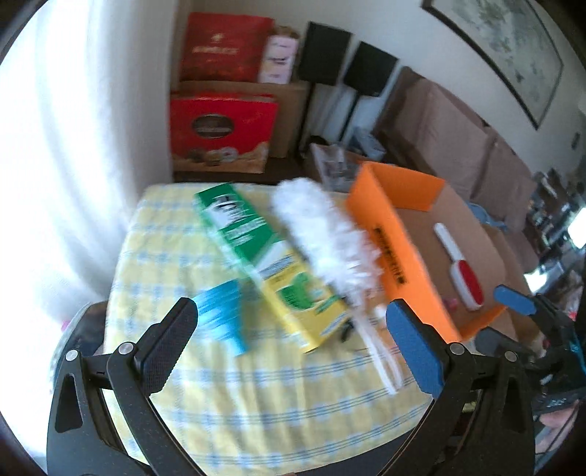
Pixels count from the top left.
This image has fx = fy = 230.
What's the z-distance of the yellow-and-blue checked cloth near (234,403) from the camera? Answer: Looking through the camera, the yellow-and-blue checked cloth near (234,403) is about 170 mm away.
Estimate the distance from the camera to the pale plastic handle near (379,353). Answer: The camera is separated from the pale plastic handle near (379,353) by 227 mm.
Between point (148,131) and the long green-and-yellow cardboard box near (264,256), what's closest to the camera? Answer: Comparing point (148,131) with the long green-and-yellow cardboard box near (264,256), the nearer to the camera is the long green-and-yellow cardboard box near (264,256).
